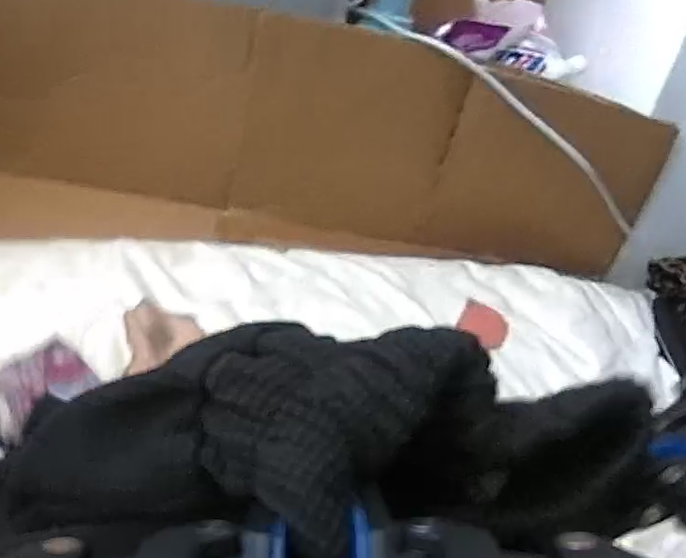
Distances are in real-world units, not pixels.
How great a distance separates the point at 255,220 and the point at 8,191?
10.46 inches

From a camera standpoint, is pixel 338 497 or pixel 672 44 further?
pixel 672 44

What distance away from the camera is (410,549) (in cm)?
10.0

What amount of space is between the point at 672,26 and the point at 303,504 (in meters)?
0.687

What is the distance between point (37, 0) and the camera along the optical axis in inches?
23.05

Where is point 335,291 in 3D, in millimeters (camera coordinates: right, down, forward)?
(-7, 11, 622)

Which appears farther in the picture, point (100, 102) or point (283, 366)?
point (100, 102)

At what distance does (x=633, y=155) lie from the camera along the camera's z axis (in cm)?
66.1

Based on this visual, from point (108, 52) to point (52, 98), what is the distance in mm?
81

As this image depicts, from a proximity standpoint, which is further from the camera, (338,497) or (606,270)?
(606,270)

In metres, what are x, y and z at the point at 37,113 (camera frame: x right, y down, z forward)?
(-0.315, -0.177, 0.656)

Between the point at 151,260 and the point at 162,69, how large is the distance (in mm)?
195

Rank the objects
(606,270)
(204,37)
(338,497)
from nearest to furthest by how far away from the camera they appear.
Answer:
(338,497) < (204,37) < (606,270)

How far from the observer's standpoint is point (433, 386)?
0.140 meters

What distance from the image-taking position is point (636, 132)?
643 mm

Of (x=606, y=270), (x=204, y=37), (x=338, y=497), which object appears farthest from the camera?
(x=606, y=270)

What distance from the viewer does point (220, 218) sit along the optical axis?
0.706 m

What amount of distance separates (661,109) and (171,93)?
0.500 meters

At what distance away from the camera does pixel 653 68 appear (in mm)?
653

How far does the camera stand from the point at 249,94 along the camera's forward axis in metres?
0.653

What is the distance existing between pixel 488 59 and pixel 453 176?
12.6cm

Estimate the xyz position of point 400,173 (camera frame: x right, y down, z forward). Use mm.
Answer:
(59, -108, 696)

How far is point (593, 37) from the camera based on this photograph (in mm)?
777
